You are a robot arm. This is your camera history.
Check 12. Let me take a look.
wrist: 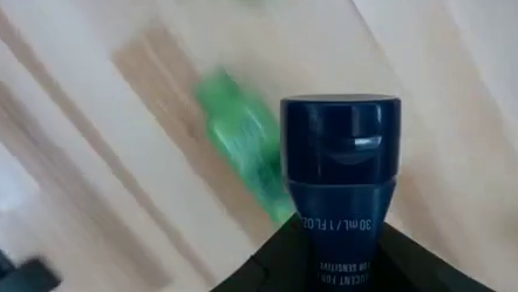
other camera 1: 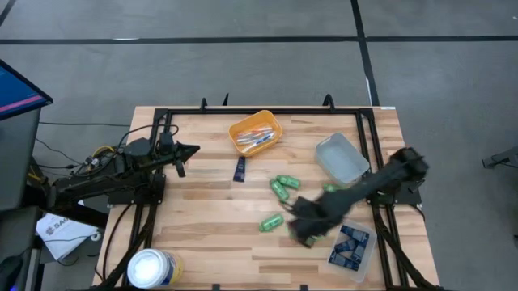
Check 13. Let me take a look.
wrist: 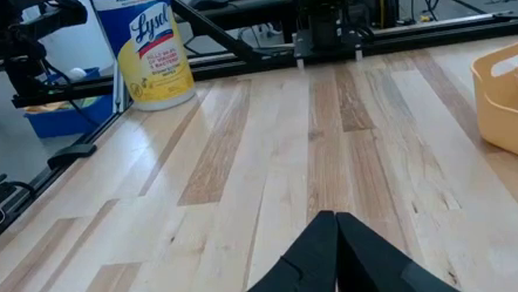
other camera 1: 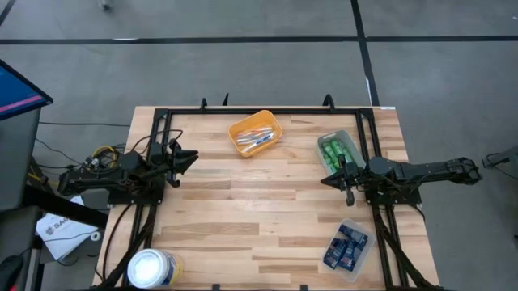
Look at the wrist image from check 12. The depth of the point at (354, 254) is 7.8 centimetres.
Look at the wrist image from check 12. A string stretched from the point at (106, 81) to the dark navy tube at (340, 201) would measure 19.2 centimetres.
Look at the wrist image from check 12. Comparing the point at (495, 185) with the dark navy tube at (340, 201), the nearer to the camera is the dark navy tube at (340, 201).
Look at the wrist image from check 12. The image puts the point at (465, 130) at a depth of 21.9 centimetres.
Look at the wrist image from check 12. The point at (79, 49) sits 22.9 centimetres from the camera.
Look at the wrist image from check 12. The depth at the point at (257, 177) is 21.0 centimetres.
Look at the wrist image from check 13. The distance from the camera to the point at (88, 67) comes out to 375.0 centimetres.
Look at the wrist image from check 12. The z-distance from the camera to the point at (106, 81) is 23.2 centimetres.
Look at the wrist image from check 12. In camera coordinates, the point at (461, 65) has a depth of 21.1 centimetres.
